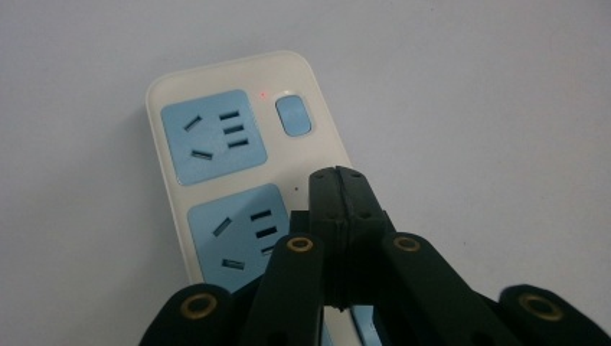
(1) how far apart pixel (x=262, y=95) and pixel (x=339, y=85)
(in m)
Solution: 0.057 m or so.
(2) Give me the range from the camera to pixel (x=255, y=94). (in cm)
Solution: Roughly 12.9 cm.
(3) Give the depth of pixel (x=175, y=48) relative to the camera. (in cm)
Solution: The depth is 16.2 cm.
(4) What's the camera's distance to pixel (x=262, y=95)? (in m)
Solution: 0.130 m, roughly.
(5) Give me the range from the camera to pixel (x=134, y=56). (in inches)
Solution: Roughly 6.2 in from the viewpoint.
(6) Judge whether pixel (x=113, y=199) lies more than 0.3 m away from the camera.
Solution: no
